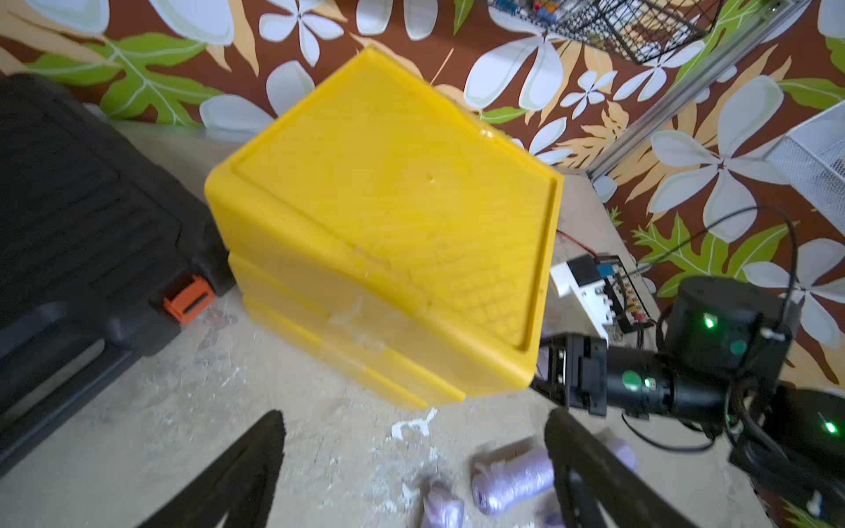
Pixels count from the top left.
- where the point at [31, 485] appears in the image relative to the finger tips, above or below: Below.
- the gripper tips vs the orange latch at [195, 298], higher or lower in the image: Lower.
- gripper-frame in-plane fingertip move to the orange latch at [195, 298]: 20.9 cm to the left / 6.6 cm down.
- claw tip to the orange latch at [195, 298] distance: 27.6 cm.
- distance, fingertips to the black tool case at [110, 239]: 31.2 cm.
